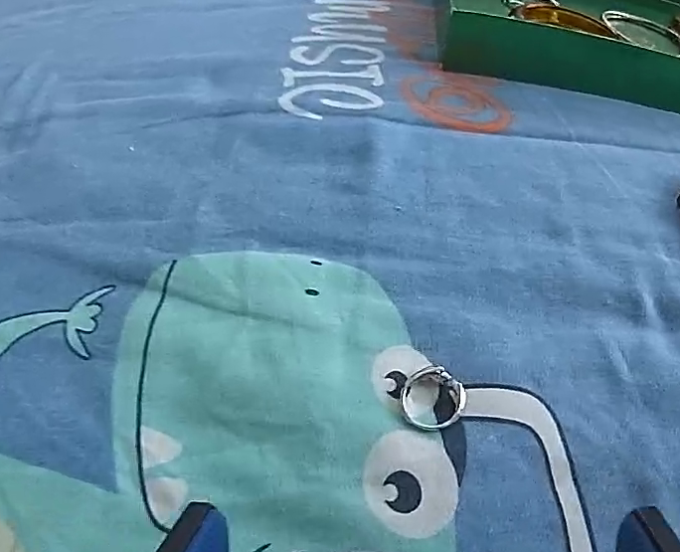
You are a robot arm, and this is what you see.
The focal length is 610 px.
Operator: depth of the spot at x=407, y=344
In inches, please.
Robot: 7.6in.
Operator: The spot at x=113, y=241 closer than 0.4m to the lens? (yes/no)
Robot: Yes.
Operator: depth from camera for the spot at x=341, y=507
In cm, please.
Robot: 16.0cm.
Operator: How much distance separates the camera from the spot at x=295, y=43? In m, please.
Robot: 0.320m.
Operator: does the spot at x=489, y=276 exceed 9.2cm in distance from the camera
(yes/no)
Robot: Yes.
